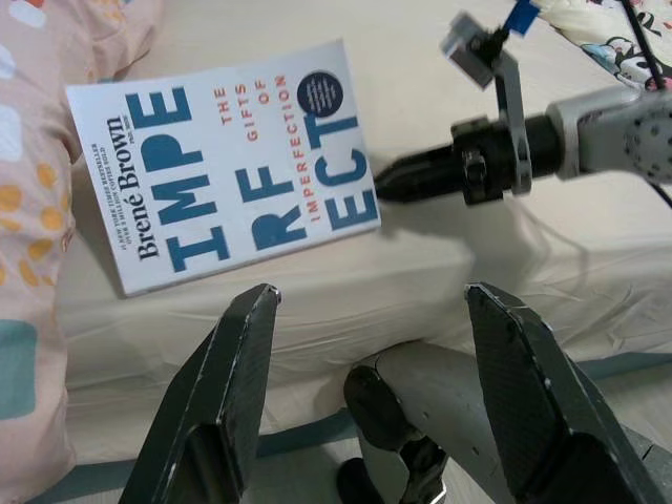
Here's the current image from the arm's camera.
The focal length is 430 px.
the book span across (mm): 199
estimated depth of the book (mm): 319
